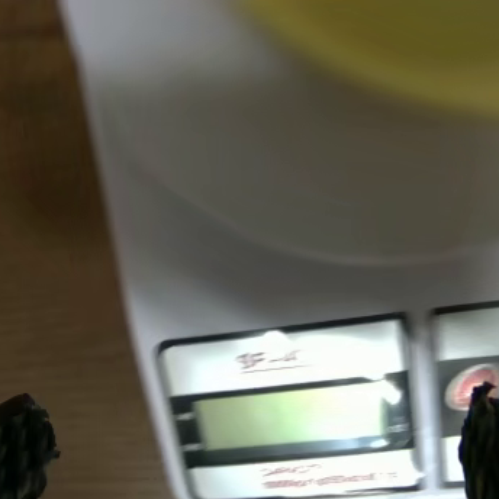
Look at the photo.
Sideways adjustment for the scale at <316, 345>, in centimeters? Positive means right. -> 1.6
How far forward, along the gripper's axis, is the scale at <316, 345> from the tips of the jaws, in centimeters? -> 3.1
